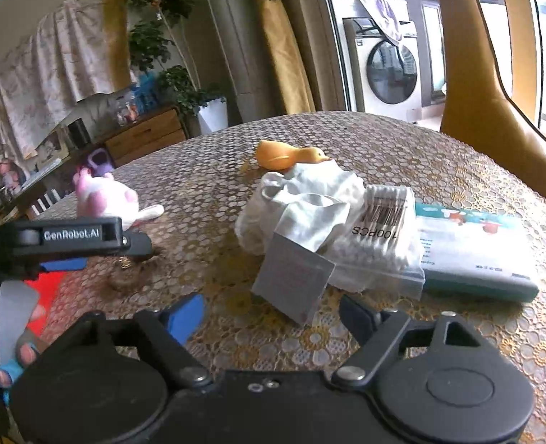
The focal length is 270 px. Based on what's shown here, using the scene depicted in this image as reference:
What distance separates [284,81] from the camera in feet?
4.50

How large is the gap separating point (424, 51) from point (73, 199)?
232.6cm

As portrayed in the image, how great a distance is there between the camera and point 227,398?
47 millimetres

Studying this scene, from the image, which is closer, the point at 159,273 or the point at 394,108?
the point at 159,273

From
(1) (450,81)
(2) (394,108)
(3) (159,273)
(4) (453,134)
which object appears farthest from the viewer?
(2) (394,108)

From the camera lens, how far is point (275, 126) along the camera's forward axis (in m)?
0.54

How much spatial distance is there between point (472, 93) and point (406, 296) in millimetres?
618

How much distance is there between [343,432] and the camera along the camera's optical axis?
37 mm

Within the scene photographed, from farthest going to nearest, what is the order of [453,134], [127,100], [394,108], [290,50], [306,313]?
[394,108], [127,100], [290,50], [453,134], [306,313]

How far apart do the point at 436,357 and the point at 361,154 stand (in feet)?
1.12

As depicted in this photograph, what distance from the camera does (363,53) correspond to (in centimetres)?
133.1

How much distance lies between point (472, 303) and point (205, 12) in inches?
76.55

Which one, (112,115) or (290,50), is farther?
(112,115)

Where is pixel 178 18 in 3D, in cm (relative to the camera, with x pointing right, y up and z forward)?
(-61.0, 133.2, 128.0)

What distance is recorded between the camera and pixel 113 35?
1.21 meters

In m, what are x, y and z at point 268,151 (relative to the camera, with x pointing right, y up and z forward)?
(-0.006, 0.095, 0.354)

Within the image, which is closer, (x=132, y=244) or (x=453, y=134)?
(x=132, y=244)

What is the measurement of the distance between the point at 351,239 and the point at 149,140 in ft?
5.39

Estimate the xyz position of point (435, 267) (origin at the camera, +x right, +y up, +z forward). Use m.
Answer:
(0.109, -0.029, 0.153)

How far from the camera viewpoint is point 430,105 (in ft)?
5.83

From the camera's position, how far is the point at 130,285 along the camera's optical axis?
0.24 meters

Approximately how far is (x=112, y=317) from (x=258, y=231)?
0.17 meters

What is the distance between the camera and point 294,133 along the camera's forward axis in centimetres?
48.0
